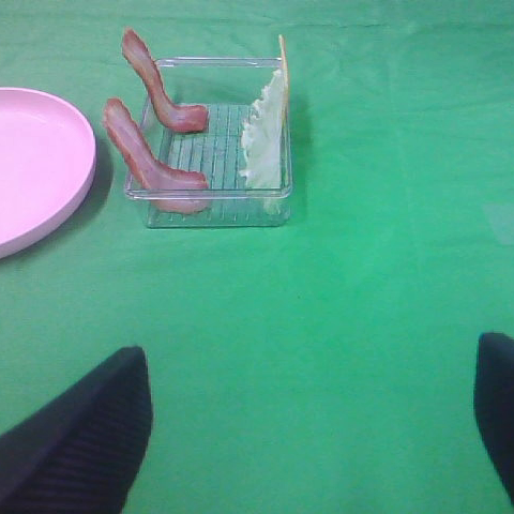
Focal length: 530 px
Is the bacon near (139, 156) positioned to the left or right of the gripper in this frame?
=> Left.
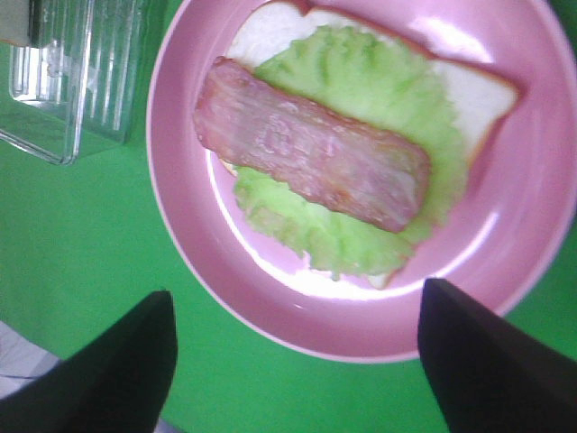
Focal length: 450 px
Is the bacon near (311, 153) positioned to the left or right of the gripper in this frame?
=> Right.
